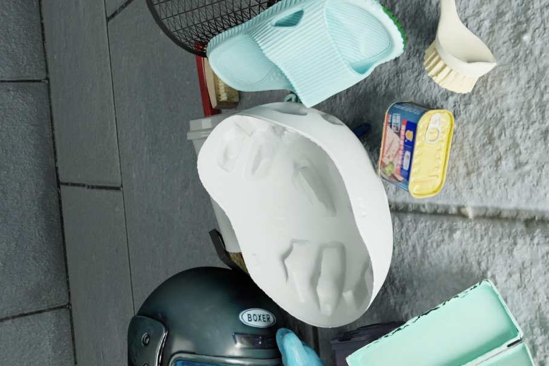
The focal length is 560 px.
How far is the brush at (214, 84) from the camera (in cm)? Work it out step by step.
Edges: (206, 58), (219, 110)
Actual span across the line of sight ≈ 9.7 cm
Span in pixels = √((219 - 206)² + (110 - 58)²) = 54 px
Depth = focal length × actual span / span in pixels = 560 × 9.7 / 54 = 100.6 cm
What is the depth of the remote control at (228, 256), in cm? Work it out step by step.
Edges: (209, 235), (248, 273)
Actual span across the line of sight ≈ 9.7 cm
Span in pixels = √((248 - 209)² + (273 - 235)²) = 54 px
Depth = focal length × actual span / span in pixels = 560 × 9.7 / 54 = 100.6 cm
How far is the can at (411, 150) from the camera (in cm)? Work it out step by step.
Edges: (428, 108), (412, 196)
Actual span across the line of sight ≈ 10.0 cm
Span in pixels = √((428 - 412)² + (196 - 108)²) = 89 px
Depth = focal length × actual span / span in pixels = 560 × 10.0 / 89 = 62.9 cm
